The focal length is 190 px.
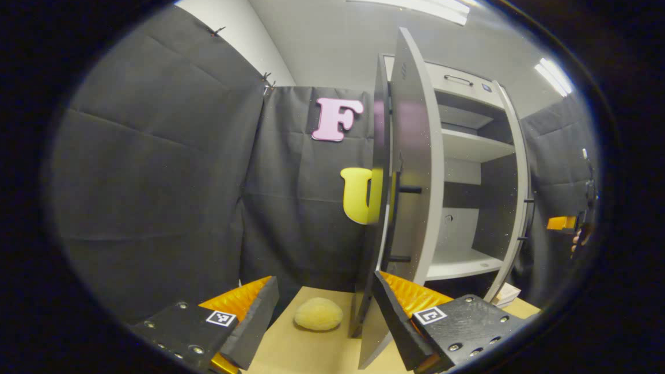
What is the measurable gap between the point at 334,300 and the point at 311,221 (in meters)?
0.516

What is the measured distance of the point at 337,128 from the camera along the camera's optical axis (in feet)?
3.450

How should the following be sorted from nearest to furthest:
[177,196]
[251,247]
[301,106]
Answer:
[177,196] < [251,247] < [301,106]

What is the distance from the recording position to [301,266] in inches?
36.76

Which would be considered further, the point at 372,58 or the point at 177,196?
the point at 372,58

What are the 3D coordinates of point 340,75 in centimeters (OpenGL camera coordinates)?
(16.8, 205.0, -248.4)

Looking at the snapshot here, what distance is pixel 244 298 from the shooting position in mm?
91

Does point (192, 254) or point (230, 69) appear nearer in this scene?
point (192, 254)

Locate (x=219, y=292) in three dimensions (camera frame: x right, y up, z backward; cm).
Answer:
(-59.3, -65.2, -69.8)

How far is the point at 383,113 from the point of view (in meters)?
0.466

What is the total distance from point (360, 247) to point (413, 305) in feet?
2.972

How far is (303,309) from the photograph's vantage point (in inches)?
23.59

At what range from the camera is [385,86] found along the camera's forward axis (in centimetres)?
45.8

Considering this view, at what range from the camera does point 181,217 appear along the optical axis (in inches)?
21.84

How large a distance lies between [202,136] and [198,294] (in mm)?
860

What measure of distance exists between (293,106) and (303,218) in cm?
80.6

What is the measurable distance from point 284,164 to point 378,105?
640mm

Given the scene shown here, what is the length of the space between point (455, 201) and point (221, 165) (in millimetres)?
1108

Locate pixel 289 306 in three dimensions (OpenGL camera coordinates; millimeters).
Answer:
(-196, -671, -710)

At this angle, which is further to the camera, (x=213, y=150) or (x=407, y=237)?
(x=213, y=150)

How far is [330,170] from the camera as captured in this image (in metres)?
1.003

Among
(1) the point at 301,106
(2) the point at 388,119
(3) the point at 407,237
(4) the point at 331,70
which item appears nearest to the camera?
(3) the point at 407,237

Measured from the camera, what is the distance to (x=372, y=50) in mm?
1795
